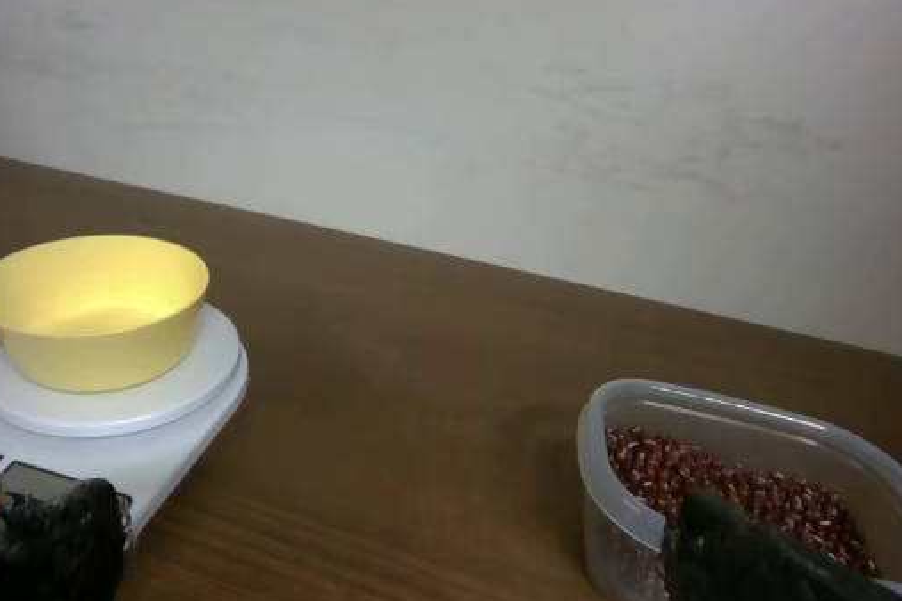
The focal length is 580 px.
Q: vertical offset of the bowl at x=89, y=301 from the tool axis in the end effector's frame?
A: 81 millimeters down
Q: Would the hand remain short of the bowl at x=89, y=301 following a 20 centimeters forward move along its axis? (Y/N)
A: Y
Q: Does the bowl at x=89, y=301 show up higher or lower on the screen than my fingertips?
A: higher
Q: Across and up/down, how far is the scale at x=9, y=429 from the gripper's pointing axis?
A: 206 millimeters to the left and 113 millimeters down
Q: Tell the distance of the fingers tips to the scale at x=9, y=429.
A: 290 millimeters
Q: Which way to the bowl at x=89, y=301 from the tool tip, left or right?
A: left
